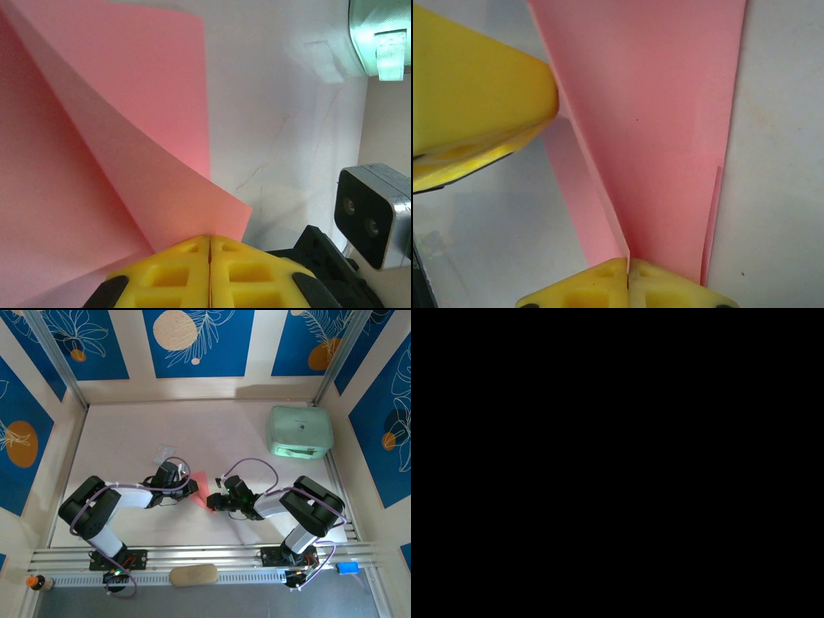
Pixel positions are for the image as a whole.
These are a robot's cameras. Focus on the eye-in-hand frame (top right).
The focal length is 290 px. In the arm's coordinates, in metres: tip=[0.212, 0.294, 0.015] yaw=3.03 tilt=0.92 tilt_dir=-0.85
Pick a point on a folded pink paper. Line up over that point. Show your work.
Folded pink paper: pixel (662, 104)
Where the gripper would land: (641, 269)
Offset right in the picture ≈ 0.010 m
Offset up in the picture ≈ 0.055 m
Picture right, in the arm's axes = (cos(yaw), sin(yaw)) = (cos(3.03), sin(3.03)) = (-0.994, 0.111)
Picture up, in the arm's axes = (-sin(yaw), cos(yaw)) = (-0.111, -0.994)
Move = offset right · picture right + offset up · picture up = 0.010 · (-0.994, 0.111) + 0.055 · (-0.111, -0.994) = (-0.016, -0.054) m
Goal = tip + move = (0.212, 0.294) + (-0.016, -0.054) = (0.196, 0.240) m
Distance to move = √((-0.016)² + (-0.054)²) = 0.056 m
Lined up before moving (within 0.02 m)? 0.056 ≥ 0.02, so no
